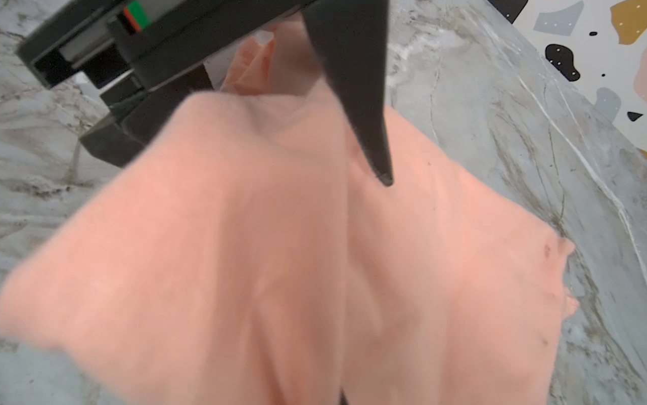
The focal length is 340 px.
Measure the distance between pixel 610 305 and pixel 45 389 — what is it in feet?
1.147

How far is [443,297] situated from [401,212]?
0.042 meters

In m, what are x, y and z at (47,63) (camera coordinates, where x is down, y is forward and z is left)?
(-0.038, 0.090, 0.081)

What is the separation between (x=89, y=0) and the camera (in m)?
0.076

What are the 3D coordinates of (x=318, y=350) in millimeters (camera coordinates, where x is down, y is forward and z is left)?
(33, 85, 2)

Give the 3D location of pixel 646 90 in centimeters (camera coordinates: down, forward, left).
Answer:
(-11.4, 39.2, -34.4)

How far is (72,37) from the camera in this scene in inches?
3.29

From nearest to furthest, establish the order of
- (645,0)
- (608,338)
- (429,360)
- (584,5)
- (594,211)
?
(429,360) → (608,338) → (594,211) → (645,0) → (584,5)

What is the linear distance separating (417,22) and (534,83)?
14.3cm

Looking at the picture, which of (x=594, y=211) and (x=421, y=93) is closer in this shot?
(x=421, y=93)

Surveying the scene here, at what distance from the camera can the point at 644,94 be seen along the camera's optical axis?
1.299 feet

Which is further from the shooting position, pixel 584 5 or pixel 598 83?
pixel 598 83

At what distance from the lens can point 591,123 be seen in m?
0.382

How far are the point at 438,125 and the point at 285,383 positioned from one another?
238 millimetres

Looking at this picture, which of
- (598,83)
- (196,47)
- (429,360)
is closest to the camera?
(196,47)

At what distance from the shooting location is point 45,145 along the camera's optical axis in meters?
0.147

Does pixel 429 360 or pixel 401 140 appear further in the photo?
pixel 401 140

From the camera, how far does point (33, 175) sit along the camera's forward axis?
0.141 meters

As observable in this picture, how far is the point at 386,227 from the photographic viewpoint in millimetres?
166

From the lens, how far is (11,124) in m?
0.144

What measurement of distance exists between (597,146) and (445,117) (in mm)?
197

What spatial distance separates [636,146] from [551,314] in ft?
1.124

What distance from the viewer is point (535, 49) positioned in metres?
0.401
